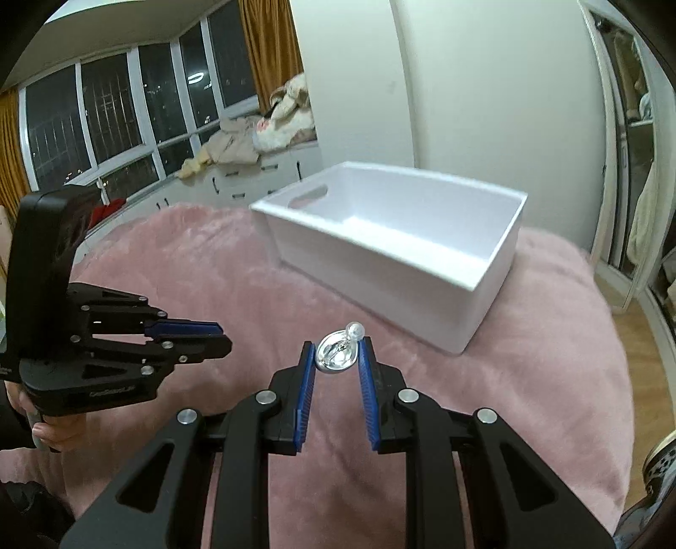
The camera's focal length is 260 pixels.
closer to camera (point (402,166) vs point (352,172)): point (352,172)
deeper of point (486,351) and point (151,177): point (151,177)
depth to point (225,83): 1745 mm
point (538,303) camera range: 211 mm
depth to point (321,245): 258 mm
